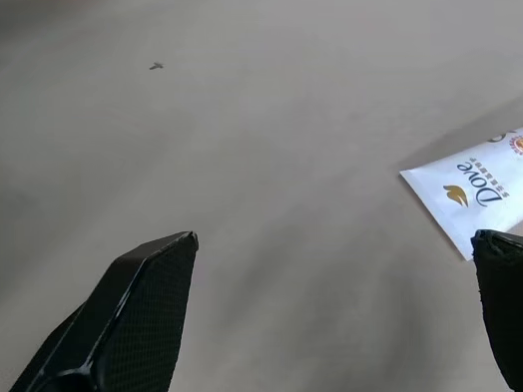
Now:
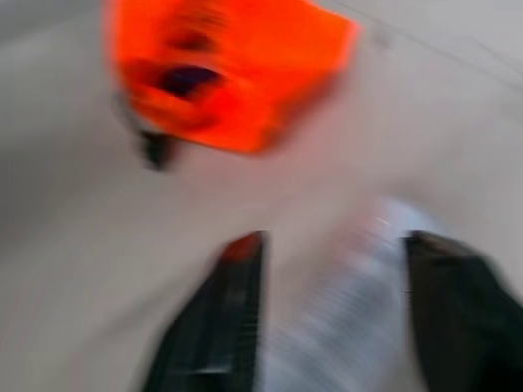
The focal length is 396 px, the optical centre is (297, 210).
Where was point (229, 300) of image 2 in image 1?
on the gripper
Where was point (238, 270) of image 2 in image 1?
on the gripper
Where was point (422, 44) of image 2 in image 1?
out of view
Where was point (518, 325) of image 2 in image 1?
on the gripper
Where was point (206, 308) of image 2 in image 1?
on the gripper
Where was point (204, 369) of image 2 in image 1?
on the gripper
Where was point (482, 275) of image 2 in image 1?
on the gripper
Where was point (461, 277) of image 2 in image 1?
on the gripper
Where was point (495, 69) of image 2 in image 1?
out of view
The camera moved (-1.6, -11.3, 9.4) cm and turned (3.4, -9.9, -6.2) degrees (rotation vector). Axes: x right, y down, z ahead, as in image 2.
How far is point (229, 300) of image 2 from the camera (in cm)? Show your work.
In image 1: it moves with the camera, so can't triangulate
Estimated depth: about 7.0 cm
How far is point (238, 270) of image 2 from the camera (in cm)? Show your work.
In image 1: it moves with the camera, so can't triangulate
Estimated depth: about 7.6 cm
